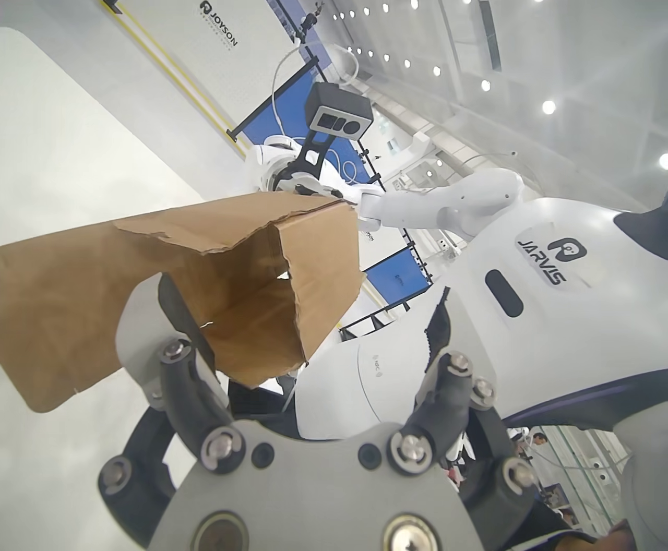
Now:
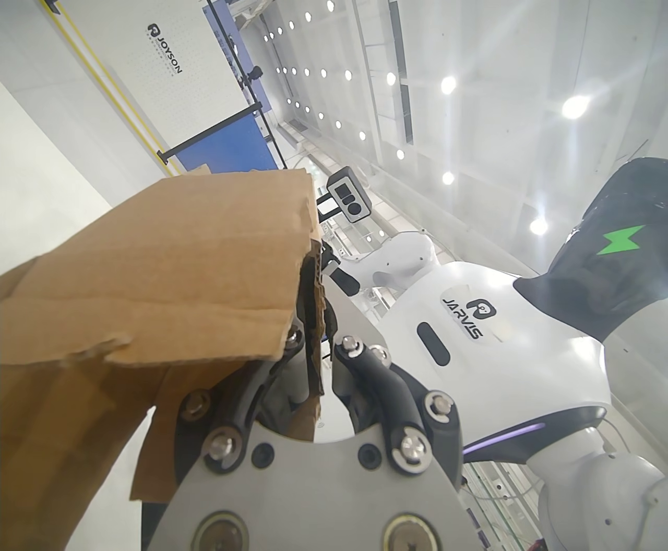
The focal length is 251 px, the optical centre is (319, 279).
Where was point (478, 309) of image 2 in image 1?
[563, 250]
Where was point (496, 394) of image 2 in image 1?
[578, 349]
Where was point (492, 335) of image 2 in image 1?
[578, 280]
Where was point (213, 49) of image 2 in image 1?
[264, 12]
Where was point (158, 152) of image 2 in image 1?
[227, 131]
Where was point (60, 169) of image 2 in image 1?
[141, 154]
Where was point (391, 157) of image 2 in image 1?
[474, 90]
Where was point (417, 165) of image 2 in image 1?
[508, 95]
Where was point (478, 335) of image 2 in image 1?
[560, 280]
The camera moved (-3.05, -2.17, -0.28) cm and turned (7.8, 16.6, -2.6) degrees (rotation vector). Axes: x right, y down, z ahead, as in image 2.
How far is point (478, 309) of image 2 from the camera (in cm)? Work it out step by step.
In image 1: (563, 250)
Lens distortion: too large to triangulate
Estimated depth ≈ 32.5 cm
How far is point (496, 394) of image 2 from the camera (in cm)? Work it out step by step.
In image 1: (578, 349)
Lens distortion: too large to triangulate
Estimated depth ≈ 28.0 cm
